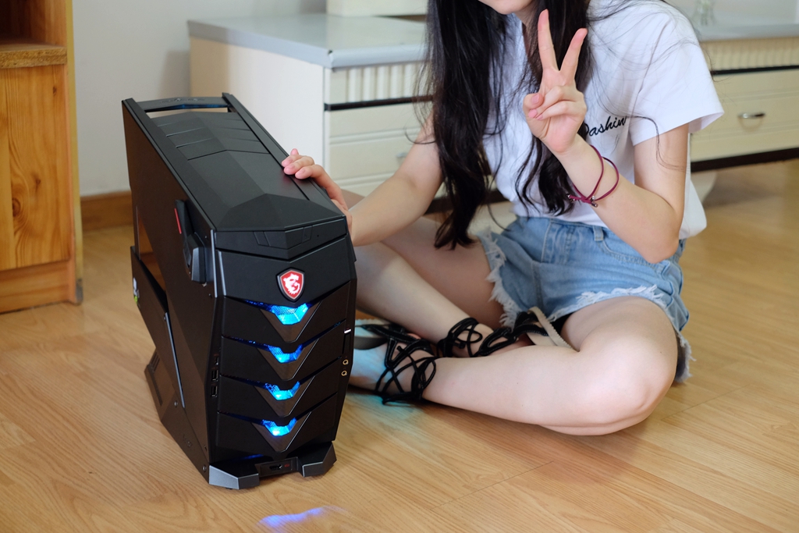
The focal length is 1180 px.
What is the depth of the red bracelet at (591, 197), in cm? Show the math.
Opposite edges: (597, 149), (571, 200)
Real span ≈ 7.1 cm
Apparent span = √((597 - 571)² + (200 - 149)²) = 57 px
Depth = focal length × real span / apparent span = 1180 × 7.1 / 57 = 147.0 cm
